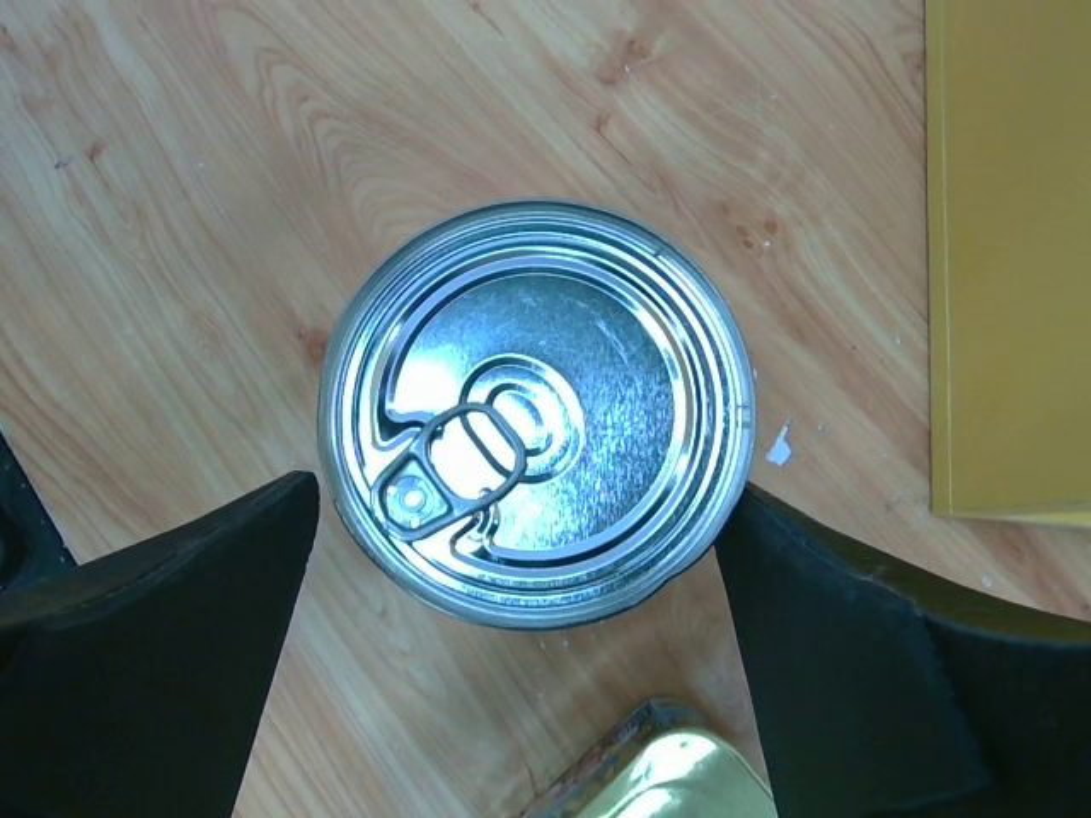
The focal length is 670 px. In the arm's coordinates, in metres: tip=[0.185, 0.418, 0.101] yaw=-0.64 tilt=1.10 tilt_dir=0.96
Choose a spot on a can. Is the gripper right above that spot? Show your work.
Can: at (536, 401)
Where the gripper would land: (511, 491)
Error right in the image ~ 0.006 m
Error up in the image ~ 0.015 m
Image right, in the arm's axes = (cos(yaw), sin(yaw)) = (cos(-0.64), sin(-0.64)) = (0.802, -0.597)
Image up, in the arm's axes = (-sin(yaw), cos(yaw)) = (0.597, 0.802)
Move = error right * image right + error up * image up = 0.006 * (0.802, -0.597) + 0.015 * (0.597, 0.802) = (0.014, 0.008) m
New position = tip + move = (0.185, 0.418) + (0.014, 0.008) = (0.199, 0.426) m
Distance to move = sqrt(0.014**2 + 0.008**2) = 0.016 m
Lined up (within 0.02 m)? 0.016 < 0.02, so yes
